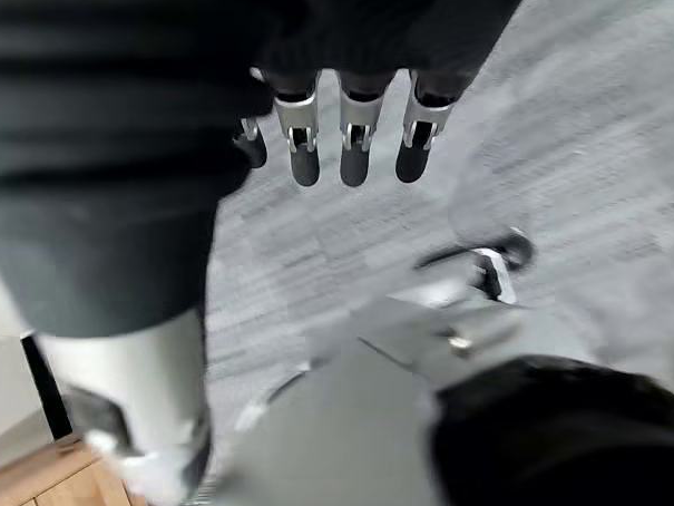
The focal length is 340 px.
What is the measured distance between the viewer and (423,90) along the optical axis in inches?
4.42

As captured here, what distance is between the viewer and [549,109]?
0.533 m

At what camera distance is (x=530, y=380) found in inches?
4.72

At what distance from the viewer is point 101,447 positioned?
0.235ft

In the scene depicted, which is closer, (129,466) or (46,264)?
(46,264)

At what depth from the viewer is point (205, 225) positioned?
61 millimetres

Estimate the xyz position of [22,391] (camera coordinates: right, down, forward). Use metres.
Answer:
(-0.963, 0.425, 0.994)

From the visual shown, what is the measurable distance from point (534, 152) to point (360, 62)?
0.579 meters

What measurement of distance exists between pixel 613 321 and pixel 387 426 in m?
0.550

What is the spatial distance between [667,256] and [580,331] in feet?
0.515

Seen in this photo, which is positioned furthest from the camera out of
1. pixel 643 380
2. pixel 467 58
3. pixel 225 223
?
pixel 225 223

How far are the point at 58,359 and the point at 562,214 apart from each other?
2.045 feet

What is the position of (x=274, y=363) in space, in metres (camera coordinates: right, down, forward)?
(-0.136, 0.241, 0.724)

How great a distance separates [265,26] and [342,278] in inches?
24.36

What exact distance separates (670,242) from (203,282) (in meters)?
0.656

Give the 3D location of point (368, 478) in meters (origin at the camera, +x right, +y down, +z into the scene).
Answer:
(0.010, 0.076, 0.111)

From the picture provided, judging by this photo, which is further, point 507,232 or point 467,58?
point 507,232

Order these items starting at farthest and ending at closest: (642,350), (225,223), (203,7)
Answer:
(225,223) > (642,350) > (203,7)

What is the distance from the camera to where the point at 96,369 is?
6.1cm

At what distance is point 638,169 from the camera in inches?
19.56

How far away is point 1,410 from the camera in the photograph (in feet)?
3.050

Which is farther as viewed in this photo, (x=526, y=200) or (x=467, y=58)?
(x=526, y=200)

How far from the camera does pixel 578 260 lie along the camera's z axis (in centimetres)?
52.4
